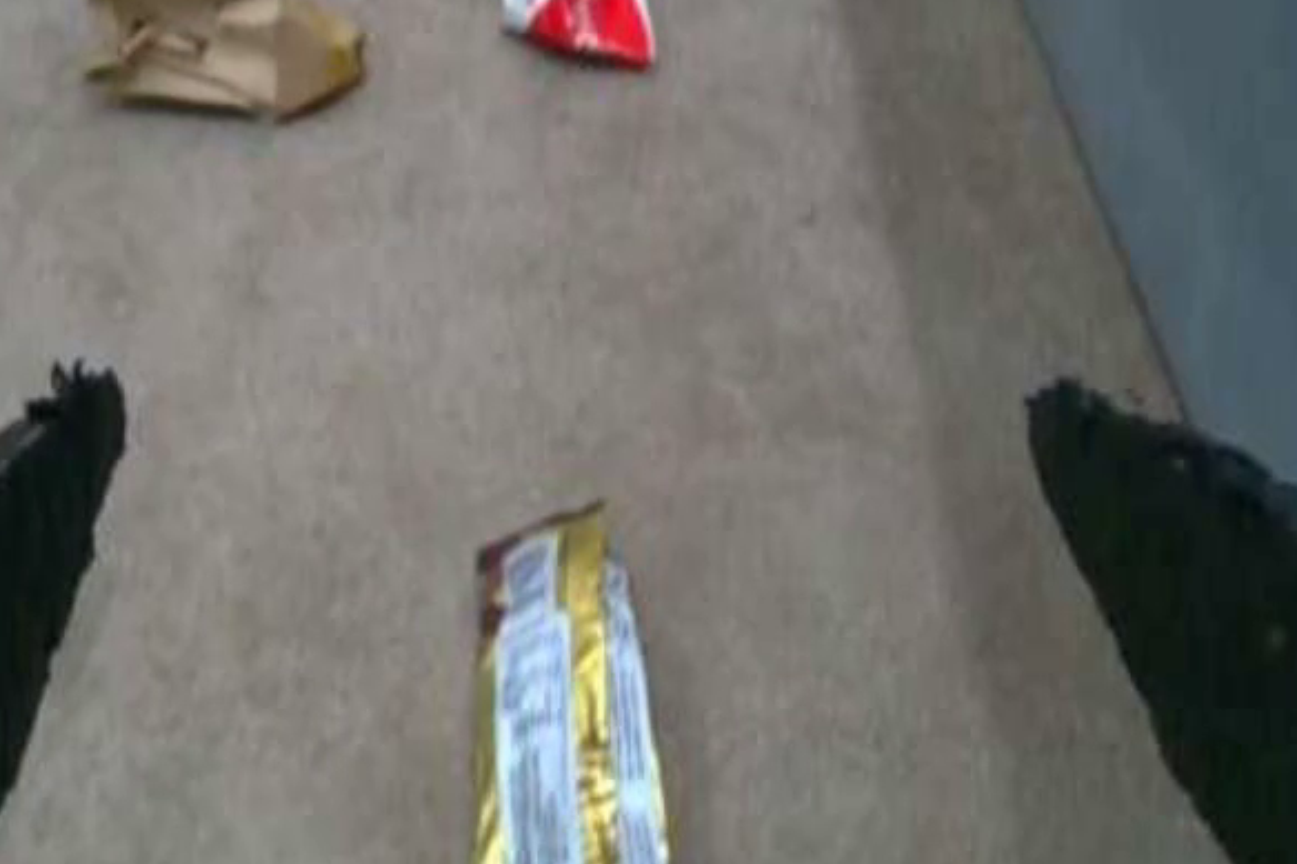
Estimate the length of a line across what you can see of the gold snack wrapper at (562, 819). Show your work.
Physical size ≈ 7.0 cm
Edges: (476, 832), (665, 805)
Size in the image = √((665 − 476)² + (832 − 805)²) = 191 px
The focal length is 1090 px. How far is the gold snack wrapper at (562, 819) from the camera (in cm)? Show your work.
Distance = focal length × physical size ÷ size in the image = 1090 × 7.0 ÷ 191 = 39.9 cm
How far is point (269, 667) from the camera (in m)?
0.456
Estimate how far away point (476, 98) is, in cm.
71.2
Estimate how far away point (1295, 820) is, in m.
0.088
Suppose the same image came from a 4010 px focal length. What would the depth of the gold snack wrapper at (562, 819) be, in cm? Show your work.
Distance = focal length × physical size ÷ size in the image = 4010 × 7.0 ÷ 191 = 147.0 cm
